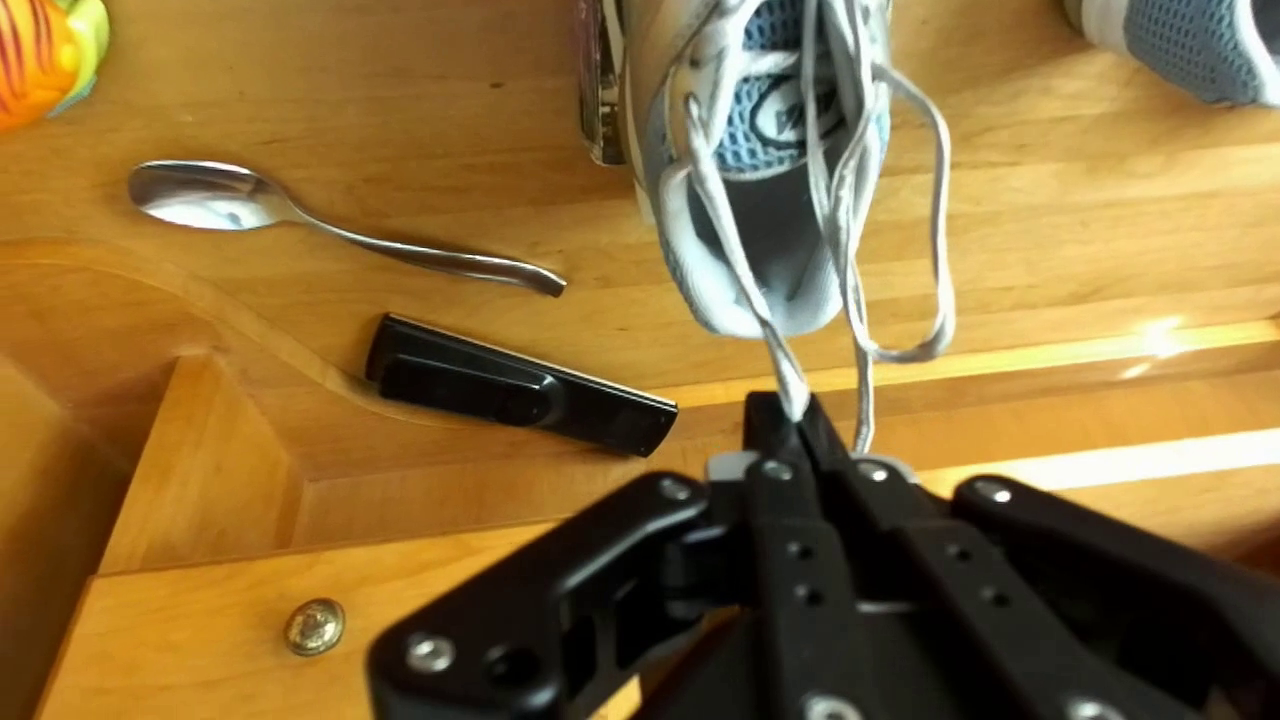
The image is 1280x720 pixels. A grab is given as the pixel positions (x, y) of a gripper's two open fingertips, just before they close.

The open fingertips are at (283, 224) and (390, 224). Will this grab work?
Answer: No

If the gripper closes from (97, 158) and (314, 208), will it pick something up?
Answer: No

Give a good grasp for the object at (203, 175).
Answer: [[233, 235], [254, 141]]

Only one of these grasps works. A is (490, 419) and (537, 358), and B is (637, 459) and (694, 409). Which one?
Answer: A

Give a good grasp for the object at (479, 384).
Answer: [[518, 429], [544, 353]]

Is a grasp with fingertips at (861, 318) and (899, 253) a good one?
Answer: Yes

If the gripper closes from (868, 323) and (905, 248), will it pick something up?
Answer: Yes

